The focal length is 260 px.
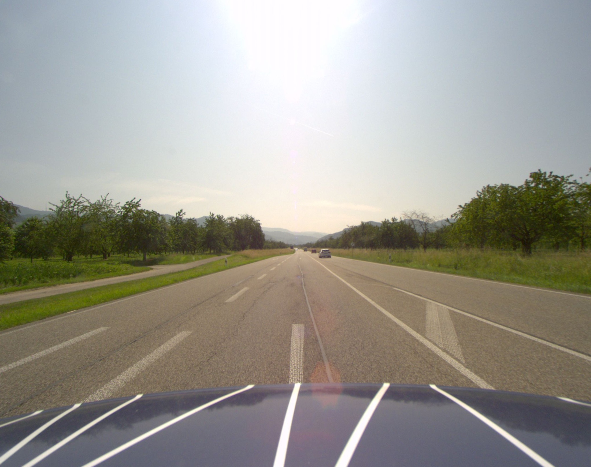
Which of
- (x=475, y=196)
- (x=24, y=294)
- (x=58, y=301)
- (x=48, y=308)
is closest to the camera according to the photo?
(x=48, y=308)

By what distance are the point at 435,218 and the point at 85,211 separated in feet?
207

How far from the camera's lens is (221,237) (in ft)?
188

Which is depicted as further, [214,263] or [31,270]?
[214,263]

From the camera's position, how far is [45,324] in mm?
6231

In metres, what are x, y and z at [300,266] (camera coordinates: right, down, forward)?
(0.49, 3.09, 24.48)

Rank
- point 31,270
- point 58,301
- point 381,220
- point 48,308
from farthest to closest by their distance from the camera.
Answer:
point 381,220
point 31,270
point 58,301
point 48,308

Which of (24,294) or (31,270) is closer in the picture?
(24,294)

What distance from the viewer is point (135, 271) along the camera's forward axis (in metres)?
23.5

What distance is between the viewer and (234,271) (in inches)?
790

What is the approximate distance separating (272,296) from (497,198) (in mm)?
21832

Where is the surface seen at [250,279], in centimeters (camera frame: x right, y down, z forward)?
(-249, 262, 1462)

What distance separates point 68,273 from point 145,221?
58.5 feet

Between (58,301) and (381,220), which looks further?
(381,220)

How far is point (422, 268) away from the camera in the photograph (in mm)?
17413

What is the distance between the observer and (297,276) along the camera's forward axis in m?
15.4

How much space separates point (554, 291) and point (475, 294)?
2.51 meters

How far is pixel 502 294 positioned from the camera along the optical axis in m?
8.48

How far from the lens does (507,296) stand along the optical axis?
26.1ft

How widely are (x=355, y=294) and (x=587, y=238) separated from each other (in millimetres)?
31951

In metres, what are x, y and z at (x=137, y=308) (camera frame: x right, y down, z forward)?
(-4.77, 2.28, 7.85)

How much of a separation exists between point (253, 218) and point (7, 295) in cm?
6641

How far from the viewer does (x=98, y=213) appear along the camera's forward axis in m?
34.1
